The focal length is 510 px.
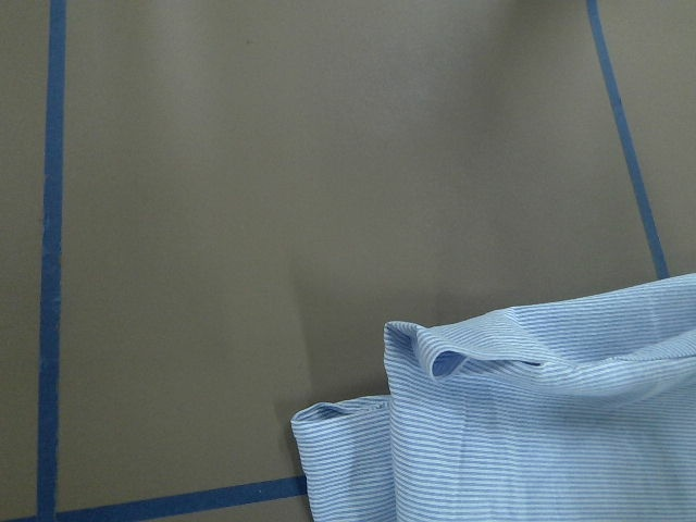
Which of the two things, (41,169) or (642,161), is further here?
(642,161)

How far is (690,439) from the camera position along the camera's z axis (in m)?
0.32

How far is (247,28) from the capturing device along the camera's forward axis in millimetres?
346

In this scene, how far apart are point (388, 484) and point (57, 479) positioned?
6.82 inches

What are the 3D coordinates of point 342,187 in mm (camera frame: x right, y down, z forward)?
(-4, -50, 328)

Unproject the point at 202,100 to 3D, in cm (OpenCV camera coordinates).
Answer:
(-9.4, -10.5, 32.7)

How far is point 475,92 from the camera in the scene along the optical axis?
0.37m

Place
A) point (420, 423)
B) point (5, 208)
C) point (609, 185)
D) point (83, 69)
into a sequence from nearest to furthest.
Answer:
point (420, 423)
point (5, 208)
point (83, 69)
point (609, 185)

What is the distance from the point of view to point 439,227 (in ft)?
1.10

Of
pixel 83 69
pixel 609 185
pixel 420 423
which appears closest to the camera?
pixel 420 423

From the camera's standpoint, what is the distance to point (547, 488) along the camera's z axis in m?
0.29

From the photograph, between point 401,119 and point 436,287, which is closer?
point 436,287

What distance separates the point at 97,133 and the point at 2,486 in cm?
20.1

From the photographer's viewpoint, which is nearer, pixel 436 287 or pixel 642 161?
pixel 436 287

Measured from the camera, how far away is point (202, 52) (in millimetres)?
335

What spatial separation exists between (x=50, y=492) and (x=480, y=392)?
23.2cm

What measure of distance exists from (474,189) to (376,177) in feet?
0.23

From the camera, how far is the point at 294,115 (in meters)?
0.34

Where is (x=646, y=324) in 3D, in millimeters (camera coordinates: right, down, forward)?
(198, 40, 336)

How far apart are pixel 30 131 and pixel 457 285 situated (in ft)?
0.91

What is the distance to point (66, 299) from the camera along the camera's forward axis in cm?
28.1

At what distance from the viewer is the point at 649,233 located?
0.37 m

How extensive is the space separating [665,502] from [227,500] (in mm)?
256
